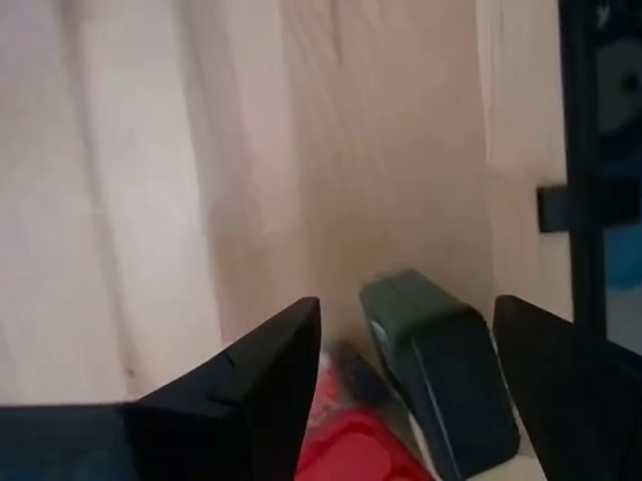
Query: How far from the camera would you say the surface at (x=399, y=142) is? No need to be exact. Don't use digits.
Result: Twenty-one centimetres
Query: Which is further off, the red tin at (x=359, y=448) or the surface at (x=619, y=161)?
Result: The surface at (x=619, y=161)
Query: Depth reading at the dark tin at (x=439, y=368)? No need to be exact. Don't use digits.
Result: Thirteen centimetres
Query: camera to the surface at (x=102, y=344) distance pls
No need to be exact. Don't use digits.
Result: Twenty-one centimetres
